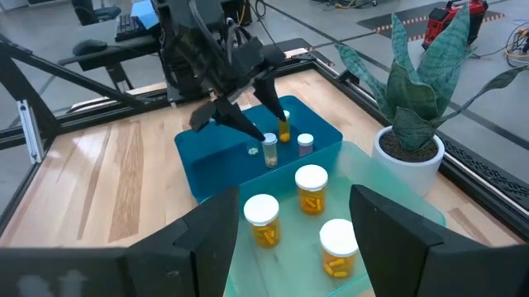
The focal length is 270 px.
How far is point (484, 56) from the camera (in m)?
3.19
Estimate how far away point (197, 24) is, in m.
0.32
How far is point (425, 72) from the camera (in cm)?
35.1
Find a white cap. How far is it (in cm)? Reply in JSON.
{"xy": [336, 231], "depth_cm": 30.5}
